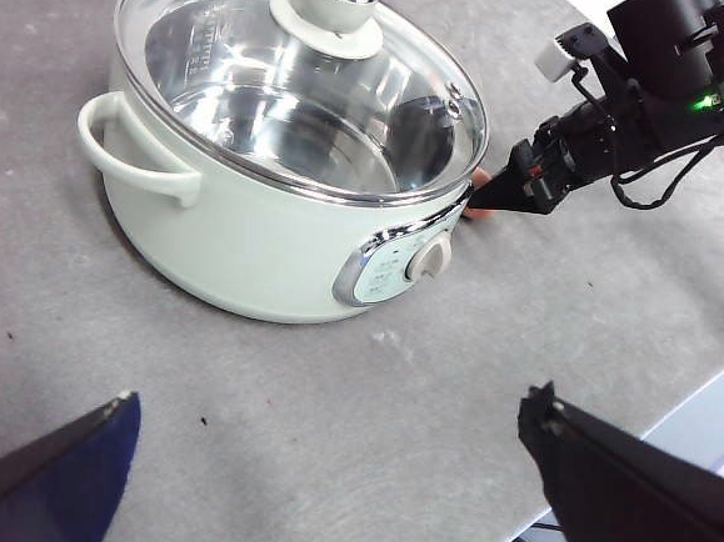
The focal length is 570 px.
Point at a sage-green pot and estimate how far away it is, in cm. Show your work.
Position in the image: (238, 244)
Edges: (90, 159), (483, 159)
Apparent size = 483 − 90 = 393 px
True size ≈ 22.6 cm
Distance = focal length × true size ÷ apparent size = 570 × 22.6 ÷ 393 = 32.8 cm
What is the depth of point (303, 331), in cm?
40.4
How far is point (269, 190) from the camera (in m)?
0.285
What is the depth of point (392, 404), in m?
0.392
